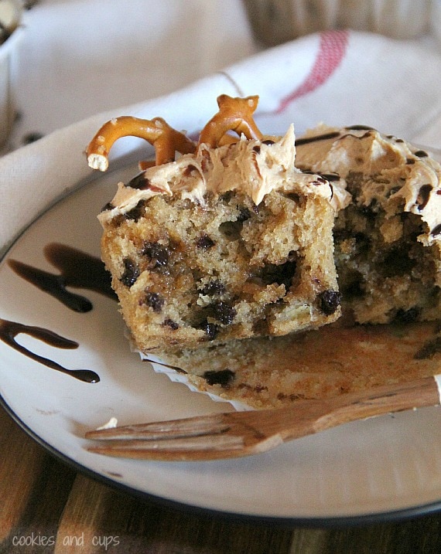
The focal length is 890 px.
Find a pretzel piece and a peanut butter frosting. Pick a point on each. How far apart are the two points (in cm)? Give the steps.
Pretzel piece: pixel (141, 130), depth ≈ 24.0 cm
Peanut butter frosting: pixel (229, 176), depth ≈ 23.2 cm
Gap across the image ≈ 2.7 cm
Depth gap = 24.0 - 23.2 = 0.8 cm
Distance = √(gap across the image² + depth gap²) = √(2.7² + 0.8²) = 2.8 cm
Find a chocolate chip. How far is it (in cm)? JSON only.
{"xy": [279, 273], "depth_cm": 24.3}
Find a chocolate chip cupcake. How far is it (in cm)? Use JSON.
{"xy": [220, 235], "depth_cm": 23.9}
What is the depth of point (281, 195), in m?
0.234
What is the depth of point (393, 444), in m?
0.215
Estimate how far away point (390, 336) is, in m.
0.255
